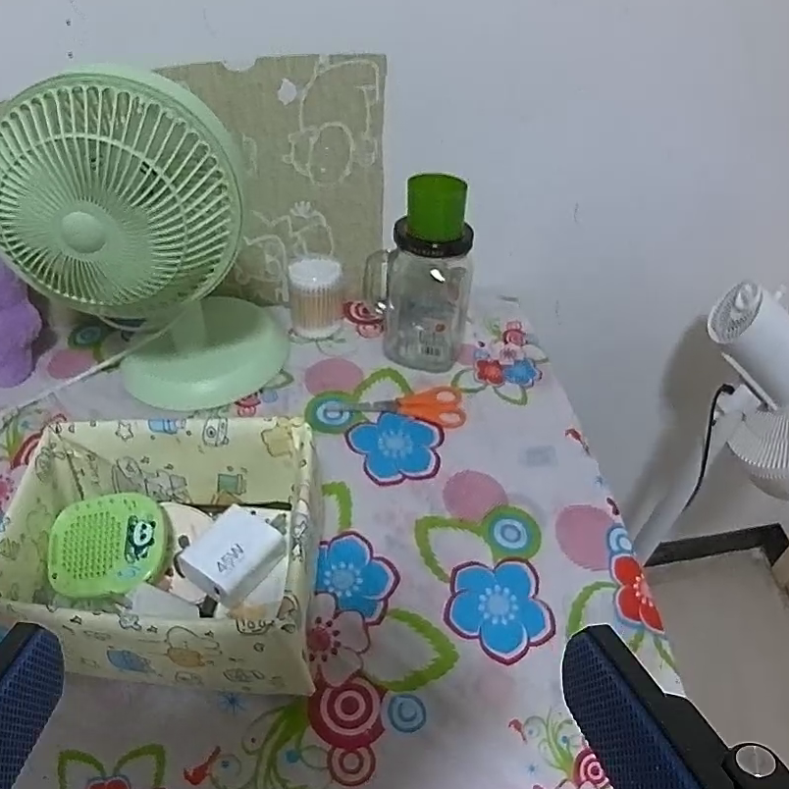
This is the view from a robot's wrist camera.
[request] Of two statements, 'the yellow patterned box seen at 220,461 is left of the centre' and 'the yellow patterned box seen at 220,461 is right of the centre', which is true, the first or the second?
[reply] the first
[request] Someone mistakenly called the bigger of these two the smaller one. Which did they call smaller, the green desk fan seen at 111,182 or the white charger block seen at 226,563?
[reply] the green desk fan
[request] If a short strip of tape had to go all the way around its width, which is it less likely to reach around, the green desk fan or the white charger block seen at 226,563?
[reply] the green desk fan
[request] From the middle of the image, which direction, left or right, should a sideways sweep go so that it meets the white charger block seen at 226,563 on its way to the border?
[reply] left
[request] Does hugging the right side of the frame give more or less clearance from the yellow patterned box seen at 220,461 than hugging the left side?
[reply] more
